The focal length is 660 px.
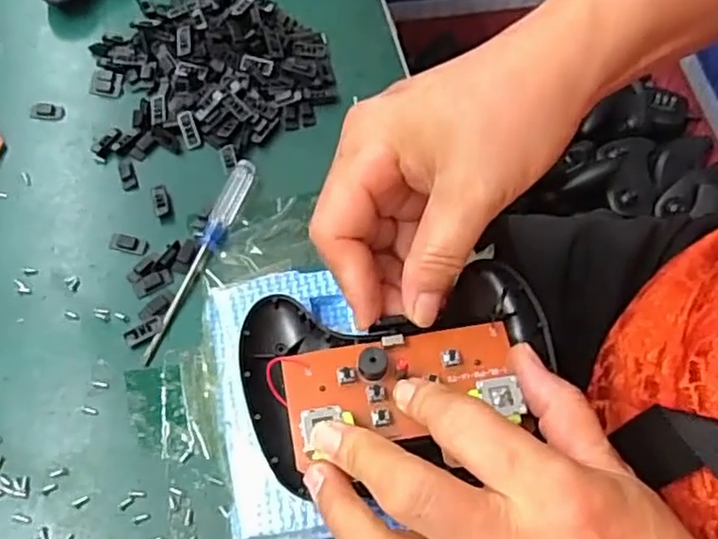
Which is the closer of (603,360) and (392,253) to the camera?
(392,253)

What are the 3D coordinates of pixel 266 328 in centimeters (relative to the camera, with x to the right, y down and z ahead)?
(-4.0, 2.5, 28.0)

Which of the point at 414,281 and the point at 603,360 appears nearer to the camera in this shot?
the point at 414,281

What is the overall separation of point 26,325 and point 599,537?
0.269 metres

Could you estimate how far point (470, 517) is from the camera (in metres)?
0.193

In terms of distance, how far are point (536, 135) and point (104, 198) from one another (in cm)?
23.0

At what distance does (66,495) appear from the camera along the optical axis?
10.52 inches

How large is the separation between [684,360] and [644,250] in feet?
0.456

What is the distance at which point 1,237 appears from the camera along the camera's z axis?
0.340m

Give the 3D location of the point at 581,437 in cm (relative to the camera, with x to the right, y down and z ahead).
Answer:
(7.8, 6.0, 23.5)

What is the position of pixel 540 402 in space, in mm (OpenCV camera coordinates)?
(66, 49, 243)

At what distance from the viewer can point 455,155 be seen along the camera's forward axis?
238mm

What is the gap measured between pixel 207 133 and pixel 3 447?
19.7 centimetres

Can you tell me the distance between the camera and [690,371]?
1.026 ft

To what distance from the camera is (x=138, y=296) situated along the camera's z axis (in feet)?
1.048

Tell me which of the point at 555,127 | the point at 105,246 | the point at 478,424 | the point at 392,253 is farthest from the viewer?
the point at 105,246

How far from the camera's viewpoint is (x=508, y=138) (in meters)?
0.238

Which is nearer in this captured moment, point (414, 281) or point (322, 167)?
point (414, 281)

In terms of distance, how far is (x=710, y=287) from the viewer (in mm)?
330

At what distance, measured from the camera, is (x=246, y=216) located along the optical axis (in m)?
0.347

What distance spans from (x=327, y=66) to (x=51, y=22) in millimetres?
187

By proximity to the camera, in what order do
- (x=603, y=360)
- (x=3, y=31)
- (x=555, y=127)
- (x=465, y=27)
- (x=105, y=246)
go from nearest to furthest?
(x=555, y=127) < (x=105, y=246) < (x=603, y=360) < (x=3, y=31) < (x=465, y=27)

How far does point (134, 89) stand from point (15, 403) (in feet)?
0.653
